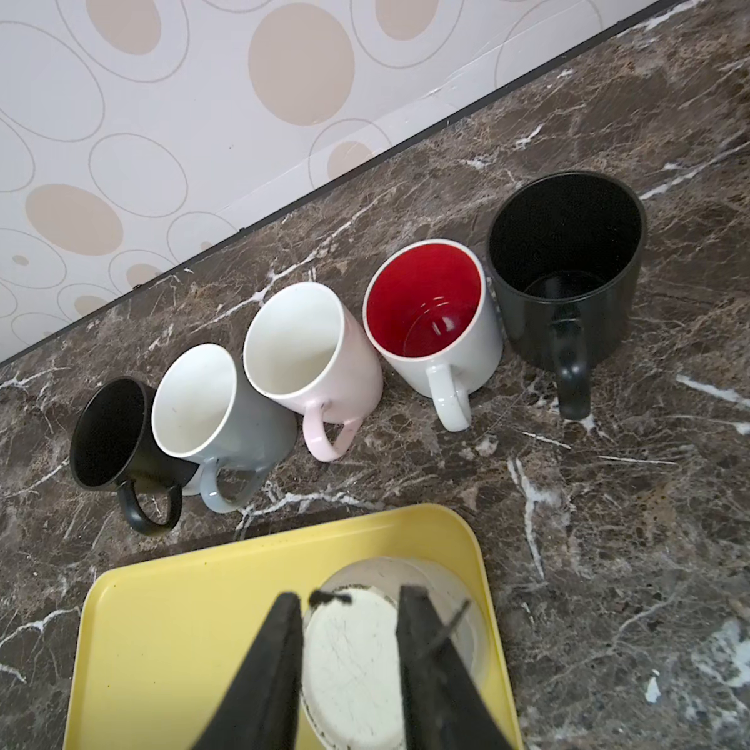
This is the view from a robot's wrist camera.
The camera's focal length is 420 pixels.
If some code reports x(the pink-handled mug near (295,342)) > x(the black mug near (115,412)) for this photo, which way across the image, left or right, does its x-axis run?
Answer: right
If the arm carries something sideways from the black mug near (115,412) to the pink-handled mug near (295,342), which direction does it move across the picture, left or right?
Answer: right
